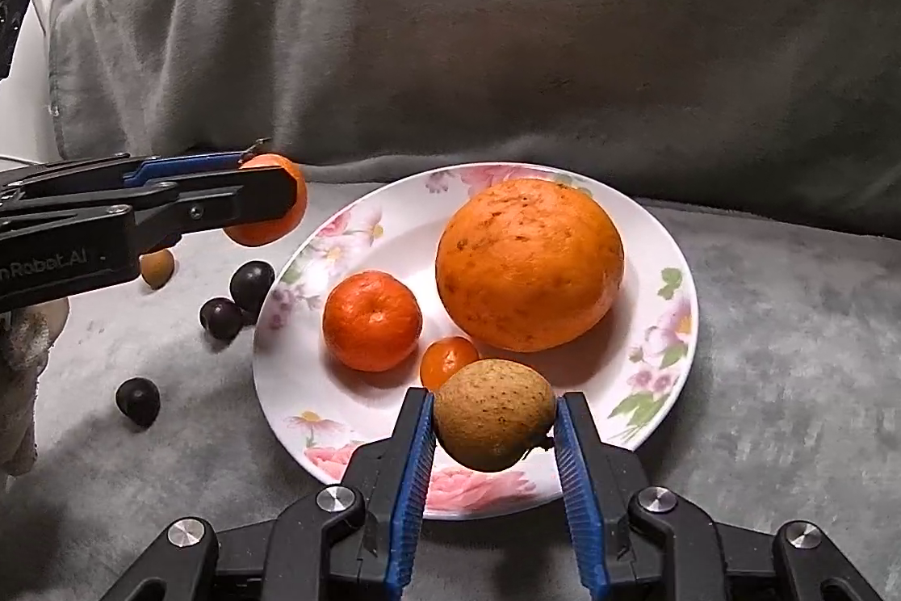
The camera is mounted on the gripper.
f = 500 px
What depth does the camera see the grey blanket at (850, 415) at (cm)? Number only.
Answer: 16
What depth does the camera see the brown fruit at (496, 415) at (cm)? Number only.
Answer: 11
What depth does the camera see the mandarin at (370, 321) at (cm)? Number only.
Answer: 19
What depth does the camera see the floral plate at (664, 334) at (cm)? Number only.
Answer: 17
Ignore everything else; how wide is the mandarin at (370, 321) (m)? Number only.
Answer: 0.04
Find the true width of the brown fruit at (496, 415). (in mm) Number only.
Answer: 29
